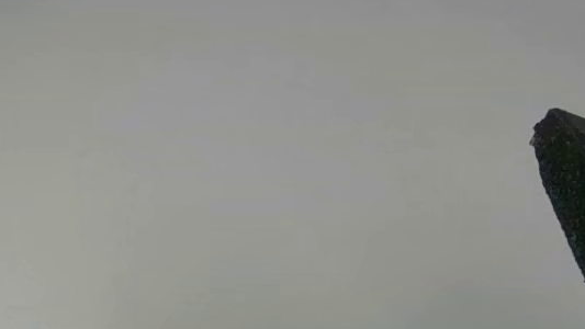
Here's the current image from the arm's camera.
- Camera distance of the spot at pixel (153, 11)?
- The spot at pixel (153, 11) sits about 42 cm away.
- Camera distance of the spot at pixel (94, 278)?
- The spot at pixel (94, 278) sits about 27 cm away.
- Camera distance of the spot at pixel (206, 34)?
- The spot at pixel (206, 34) sits about 40 cm away.
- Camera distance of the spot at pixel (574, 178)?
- The spot at pixel (574, 178) sits about 12 cm away.
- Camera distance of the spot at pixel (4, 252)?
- The spot at pixel (4, 252) sits about 27 cm away.
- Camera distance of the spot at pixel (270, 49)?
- The spot at pixel (270, 49) sits about 39 cm away.
